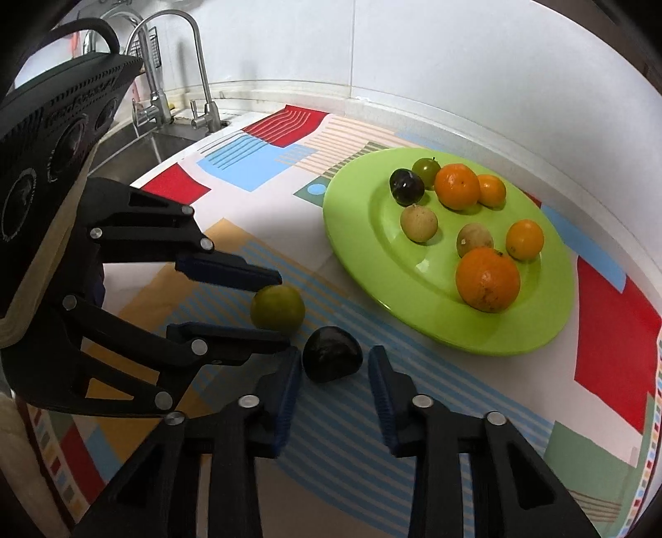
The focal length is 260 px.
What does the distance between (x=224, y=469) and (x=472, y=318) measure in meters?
0.138

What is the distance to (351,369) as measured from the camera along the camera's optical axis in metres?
0.113

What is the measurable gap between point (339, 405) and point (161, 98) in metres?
0.699

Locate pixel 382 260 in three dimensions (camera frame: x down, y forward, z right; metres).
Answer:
(-0.015, 0.153, 0.029)

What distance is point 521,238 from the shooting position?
15.4 cm

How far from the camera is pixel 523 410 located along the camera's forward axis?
108 mm

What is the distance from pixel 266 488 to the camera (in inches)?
3.56

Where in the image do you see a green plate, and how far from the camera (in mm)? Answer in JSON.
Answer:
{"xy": [356, 253], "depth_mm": 151}

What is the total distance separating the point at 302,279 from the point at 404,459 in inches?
4.74

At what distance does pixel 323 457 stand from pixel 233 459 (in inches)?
2.62

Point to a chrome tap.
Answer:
(199,62)

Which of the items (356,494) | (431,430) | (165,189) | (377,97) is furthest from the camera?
(377,97)

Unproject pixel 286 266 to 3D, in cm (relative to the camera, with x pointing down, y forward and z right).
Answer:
(-1.2, 16.5, -3.1)

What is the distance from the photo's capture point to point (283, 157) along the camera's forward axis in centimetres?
24.9

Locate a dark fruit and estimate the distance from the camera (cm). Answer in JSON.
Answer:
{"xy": [332, 359], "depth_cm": 10.8}

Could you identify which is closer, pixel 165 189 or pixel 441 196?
pixel 441 196

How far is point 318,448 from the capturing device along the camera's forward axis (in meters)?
0.104

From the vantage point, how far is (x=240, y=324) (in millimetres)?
140

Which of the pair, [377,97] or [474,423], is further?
[377,97]

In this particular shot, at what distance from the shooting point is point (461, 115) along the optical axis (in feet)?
0.705
